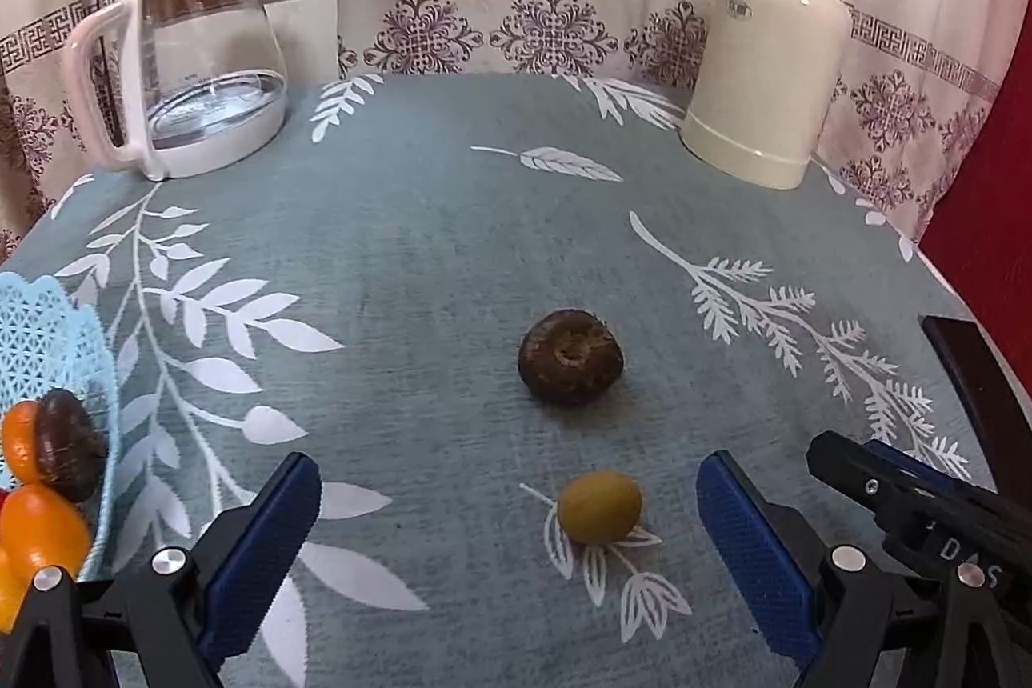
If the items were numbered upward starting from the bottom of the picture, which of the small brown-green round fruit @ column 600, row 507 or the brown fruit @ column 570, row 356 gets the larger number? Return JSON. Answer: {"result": "the brown fruit"}
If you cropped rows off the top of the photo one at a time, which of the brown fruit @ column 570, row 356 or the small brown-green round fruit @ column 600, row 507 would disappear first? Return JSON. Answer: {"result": "the brown fruit"}
